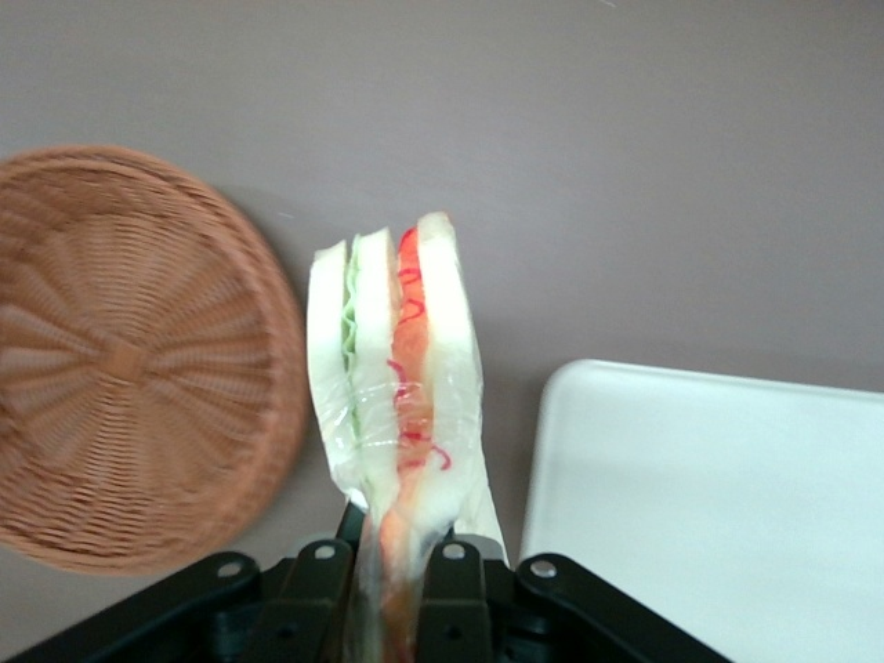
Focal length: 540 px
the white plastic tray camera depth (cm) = 40.0
